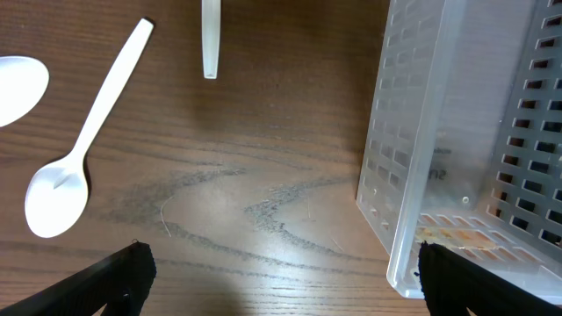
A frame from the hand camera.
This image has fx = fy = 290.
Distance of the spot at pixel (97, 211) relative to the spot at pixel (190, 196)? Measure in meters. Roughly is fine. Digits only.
0.07

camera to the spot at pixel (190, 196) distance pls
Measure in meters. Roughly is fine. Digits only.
0.21

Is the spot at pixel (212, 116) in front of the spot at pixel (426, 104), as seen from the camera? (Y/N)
N

